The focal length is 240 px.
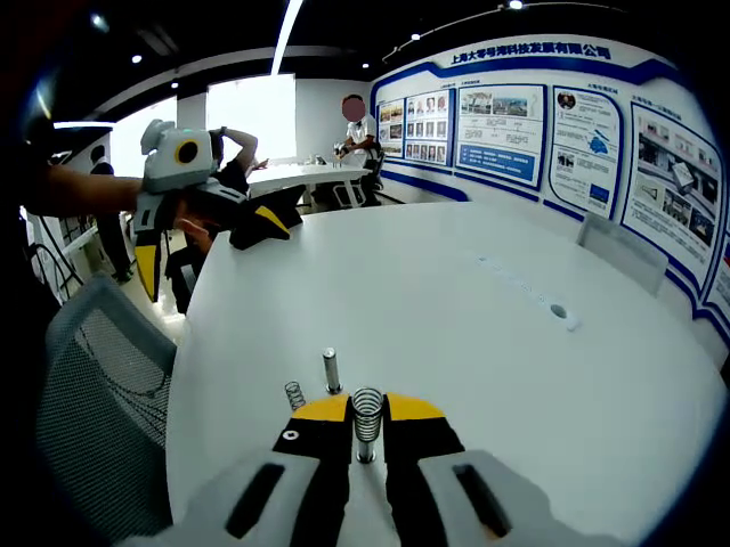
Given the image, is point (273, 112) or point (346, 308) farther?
point (273, 112)

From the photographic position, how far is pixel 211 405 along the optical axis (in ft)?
0.64

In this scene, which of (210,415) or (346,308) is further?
(346,308)

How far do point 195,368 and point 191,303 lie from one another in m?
0.17

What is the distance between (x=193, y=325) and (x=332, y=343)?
0.23 metres

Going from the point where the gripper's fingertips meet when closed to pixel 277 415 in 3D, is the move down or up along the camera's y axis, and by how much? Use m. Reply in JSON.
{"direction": "down", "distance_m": 0.069}

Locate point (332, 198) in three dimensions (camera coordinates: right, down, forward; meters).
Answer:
(-0.392, -0.892, 2.448)

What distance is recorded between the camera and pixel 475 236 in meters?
0.62

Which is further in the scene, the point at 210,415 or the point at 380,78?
the point at 380,78

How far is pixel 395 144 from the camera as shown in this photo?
140.13 inches

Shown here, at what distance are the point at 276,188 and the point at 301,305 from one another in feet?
6.17

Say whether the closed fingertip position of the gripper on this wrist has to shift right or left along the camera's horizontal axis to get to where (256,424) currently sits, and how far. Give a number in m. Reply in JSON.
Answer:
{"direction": "left", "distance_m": 0.114}

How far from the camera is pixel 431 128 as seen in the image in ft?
8.79

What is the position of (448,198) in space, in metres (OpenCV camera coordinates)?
(1.018, -1.068, 2.838)

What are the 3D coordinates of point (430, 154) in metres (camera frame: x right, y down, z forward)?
(0.835, -1.742, 2.877)

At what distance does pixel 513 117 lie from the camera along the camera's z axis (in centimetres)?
158.4

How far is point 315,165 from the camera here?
287.3cm

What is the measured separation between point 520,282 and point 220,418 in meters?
0.53

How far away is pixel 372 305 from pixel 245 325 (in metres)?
0.19

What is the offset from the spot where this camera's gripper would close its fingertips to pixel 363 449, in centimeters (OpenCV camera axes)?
(-0.8, 6.4, 2.4)

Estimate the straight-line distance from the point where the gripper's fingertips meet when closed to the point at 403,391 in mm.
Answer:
119

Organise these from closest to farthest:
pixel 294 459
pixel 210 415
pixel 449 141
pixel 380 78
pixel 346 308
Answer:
pixel 294 459 → pixel 210 415 → pixel 346 308 → pixel 449 141 → pixel 380 78

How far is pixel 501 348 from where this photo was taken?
0.900ft

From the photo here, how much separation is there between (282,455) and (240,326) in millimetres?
300

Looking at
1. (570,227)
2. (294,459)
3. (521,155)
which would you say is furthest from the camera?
(521,155)

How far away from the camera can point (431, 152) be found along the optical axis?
2852 millimetres

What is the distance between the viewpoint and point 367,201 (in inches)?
102.60
